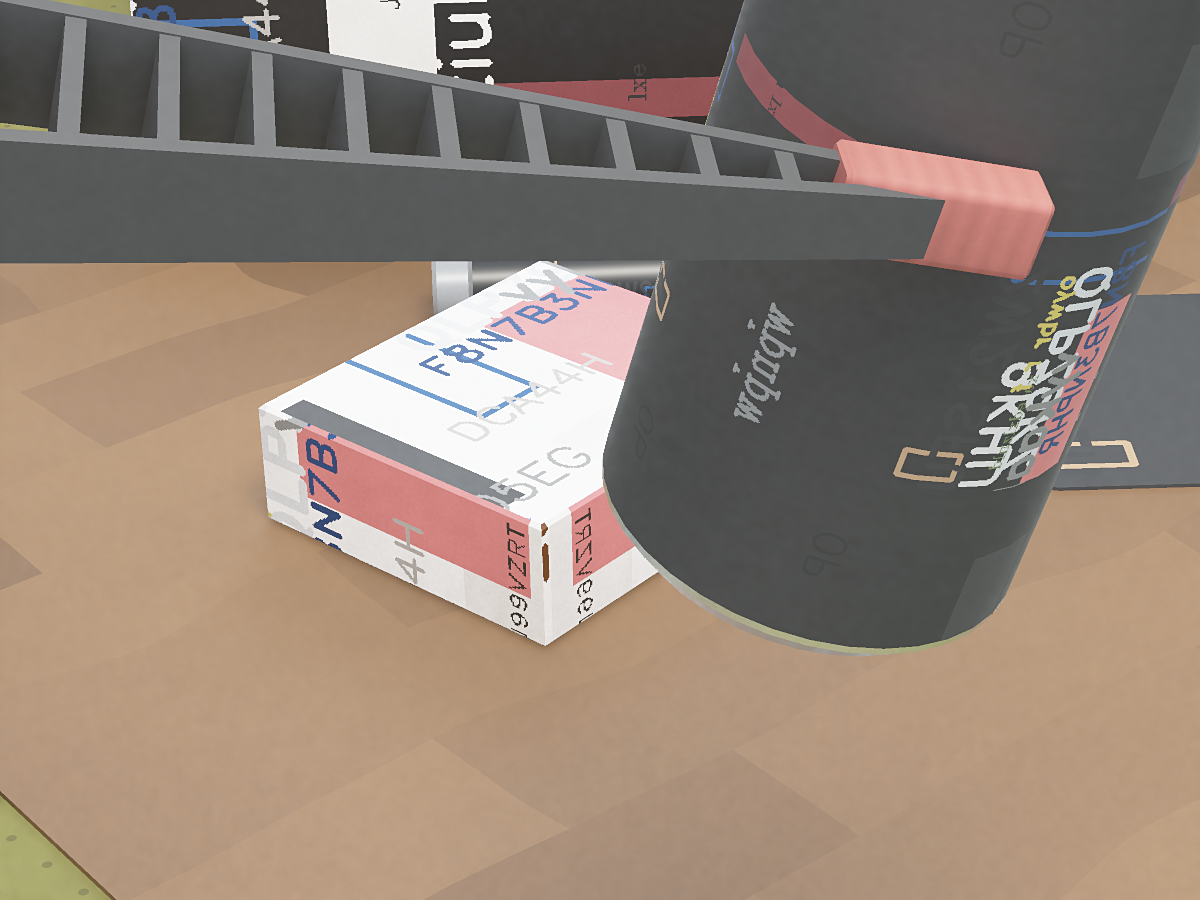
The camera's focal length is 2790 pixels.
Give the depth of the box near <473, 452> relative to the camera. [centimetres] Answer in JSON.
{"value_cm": 53.7}
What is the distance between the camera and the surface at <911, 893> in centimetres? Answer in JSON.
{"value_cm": 46.1}
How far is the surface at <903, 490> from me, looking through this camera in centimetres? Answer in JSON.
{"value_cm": 31.3}
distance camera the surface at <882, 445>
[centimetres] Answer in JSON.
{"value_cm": 30.9}
